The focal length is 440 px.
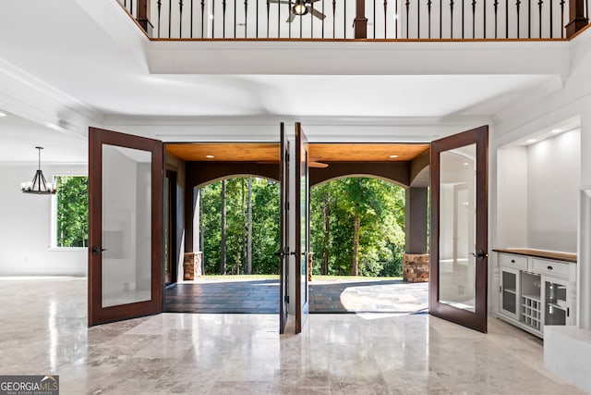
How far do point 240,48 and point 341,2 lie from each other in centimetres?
454

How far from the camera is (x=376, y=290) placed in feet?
26.1

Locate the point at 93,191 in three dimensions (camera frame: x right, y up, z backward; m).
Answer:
(-2.34, 0.08, -5.13)

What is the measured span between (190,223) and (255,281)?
1912 mm

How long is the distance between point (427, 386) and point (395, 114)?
353 cm

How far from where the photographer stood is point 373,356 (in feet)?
13.2

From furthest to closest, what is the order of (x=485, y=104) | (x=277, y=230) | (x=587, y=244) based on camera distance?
1. (x=277, y=230)
2. (x=485, y=104)
3. (x=587, y=244)

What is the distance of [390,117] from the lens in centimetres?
596

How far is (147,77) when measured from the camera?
436 centimetres

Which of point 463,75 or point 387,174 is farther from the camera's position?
point 387,174

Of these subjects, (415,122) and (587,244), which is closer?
(587,244)

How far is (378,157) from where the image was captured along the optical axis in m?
9.15

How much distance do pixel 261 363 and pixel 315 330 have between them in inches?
49.0

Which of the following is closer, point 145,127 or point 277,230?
point 145,127

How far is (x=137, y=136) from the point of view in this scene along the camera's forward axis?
5.63 m

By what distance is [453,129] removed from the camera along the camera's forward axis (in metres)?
6.00

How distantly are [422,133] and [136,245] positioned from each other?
160 inches

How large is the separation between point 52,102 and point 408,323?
500 centimetres

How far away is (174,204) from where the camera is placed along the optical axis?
9.11m

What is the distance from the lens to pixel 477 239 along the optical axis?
5.08 meters

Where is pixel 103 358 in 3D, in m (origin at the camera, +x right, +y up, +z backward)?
(-1.72, -1.44, -3.96)

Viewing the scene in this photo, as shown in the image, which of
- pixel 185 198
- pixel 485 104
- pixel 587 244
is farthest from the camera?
pixel 185 198

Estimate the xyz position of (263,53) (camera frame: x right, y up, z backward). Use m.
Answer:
(-0.31, 1.39, -4.26)
